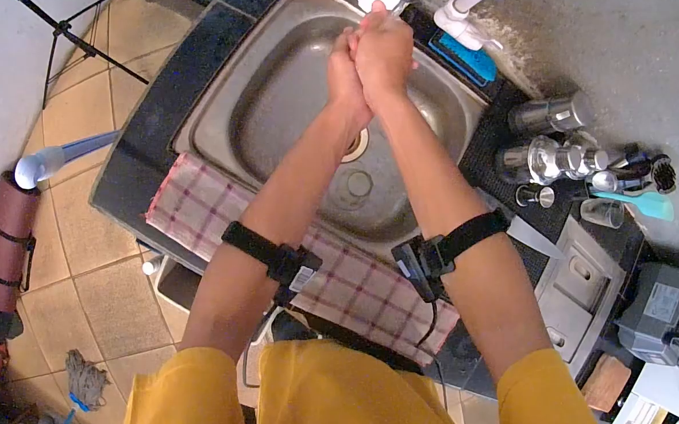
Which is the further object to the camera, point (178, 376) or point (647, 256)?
point (647, 256)

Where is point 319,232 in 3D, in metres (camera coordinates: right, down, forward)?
(-0.031, 0.033, 0.567)

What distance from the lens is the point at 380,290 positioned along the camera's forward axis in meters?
0.59

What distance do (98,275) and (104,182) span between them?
42.17 inches

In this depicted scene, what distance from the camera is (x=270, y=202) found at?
1.093 ft

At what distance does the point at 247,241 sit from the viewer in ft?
1.05

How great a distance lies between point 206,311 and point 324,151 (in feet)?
0.64

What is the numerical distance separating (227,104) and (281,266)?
13.24 inches

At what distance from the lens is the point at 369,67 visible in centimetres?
35.3

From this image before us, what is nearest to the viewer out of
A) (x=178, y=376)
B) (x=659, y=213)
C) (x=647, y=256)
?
(x=178, y=376)

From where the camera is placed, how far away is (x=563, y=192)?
2.192ft

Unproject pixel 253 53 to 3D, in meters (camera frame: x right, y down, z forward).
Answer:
(-0.151, -0.268, 0.548)

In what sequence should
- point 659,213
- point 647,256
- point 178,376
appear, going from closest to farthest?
1. point 178,376
2. point 659,213
3. point 647,256

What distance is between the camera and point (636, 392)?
0.77m

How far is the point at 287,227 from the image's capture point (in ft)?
1.12

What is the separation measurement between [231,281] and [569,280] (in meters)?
0.80

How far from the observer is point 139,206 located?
499 millimetres

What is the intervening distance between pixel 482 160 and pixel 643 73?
35.5 centimetres

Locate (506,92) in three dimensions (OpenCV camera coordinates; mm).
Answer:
(327, -249, 630)

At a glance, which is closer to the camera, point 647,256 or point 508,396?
point 508,396

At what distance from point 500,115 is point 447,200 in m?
0.43

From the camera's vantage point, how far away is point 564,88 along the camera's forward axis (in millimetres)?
535
